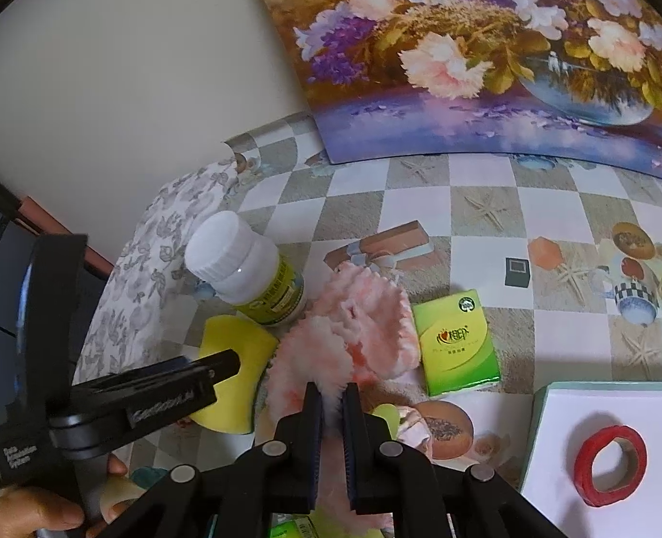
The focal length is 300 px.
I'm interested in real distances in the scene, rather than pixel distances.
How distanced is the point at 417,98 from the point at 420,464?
0.309 meters

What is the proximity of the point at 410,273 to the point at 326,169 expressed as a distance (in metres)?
0.190

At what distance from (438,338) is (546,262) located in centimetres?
11.6

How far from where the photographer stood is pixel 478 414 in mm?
159

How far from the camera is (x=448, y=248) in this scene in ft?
0.763

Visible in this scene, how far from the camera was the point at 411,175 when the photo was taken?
29.4cm

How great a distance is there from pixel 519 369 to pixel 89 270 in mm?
1633

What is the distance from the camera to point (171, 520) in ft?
0.132

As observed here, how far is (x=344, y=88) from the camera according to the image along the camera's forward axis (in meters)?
0.278

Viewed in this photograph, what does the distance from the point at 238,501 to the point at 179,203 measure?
0.553m

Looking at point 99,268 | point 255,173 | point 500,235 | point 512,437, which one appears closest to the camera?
point 512,437

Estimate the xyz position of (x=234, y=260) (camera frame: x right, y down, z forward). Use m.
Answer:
(-0.063, -0.007, 0.188)

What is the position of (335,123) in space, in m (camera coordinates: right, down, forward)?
(0.006, -0.168, 0.312)

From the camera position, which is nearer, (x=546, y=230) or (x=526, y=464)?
(x=526, y=464)

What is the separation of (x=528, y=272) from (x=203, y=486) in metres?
0.239

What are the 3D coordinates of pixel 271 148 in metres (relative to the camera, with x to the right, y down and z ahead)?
(-0.087, -0.183, 0.415)

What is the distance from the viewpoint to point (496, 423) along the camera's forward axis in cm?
15.1

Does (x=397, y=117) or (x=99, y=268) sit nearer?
(x=397, y=117)

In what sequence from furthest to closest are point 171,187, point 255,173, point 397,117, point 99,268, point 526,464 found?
point 99,268 > point 171,187 > point 255,173 > point 397,117 > point 526,464

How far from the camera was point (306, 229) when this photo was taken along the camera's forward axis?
12.23 inches

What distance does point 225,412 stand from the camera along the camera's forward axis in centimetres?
19.1

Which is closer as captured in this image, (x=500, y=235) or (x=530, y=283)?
(x=530, y=283)

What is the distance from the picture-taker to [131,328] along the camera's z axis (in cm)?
36.8
